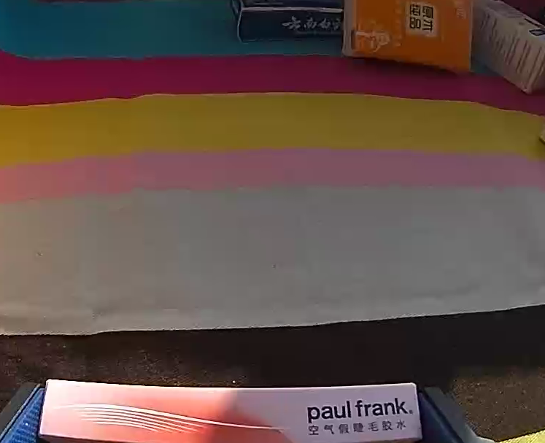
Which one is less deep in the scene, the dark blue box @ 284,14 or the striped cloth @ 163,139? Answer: The striped cloth.
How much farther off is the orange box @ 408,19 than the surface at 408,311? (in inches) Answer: About 3.2 inches.
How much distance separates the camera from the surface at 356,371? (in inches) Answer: About 4.8 inches.
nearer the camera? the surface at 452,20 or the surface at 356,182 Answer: The surface at 356,182.
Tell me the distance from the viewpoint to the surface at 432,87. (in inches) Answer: About 8.8 inches.
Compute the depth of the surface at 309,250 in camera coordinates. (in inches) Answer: About 5.8 inches.
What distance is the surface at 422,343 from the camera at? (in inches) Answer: About 5.1 inches.
